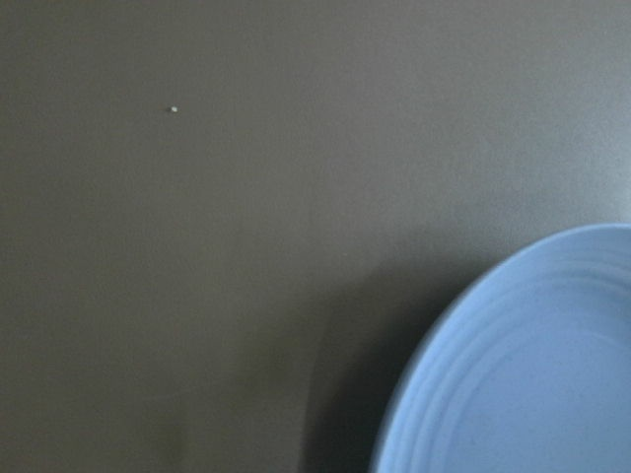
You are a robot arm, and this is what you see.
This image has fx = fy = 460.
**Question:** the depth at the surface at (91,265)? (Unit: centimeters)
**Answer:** Maybe 15.3 centimetres.

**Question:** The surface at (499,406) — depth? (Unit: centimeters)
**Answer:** It's 18.9 centimetres away.

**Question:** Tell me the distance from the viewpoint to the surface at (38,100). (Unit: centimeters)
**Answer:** Around 15.2 centimetres.

